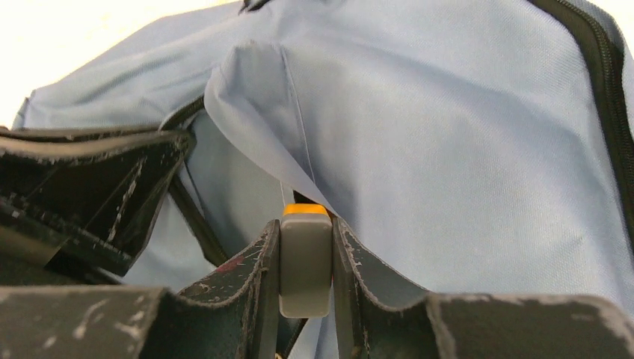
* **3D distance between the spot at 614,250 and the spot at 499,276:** 2 inches
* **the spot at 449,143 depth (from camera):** 7 inches
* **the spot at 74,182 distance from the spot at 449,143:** 7 inches
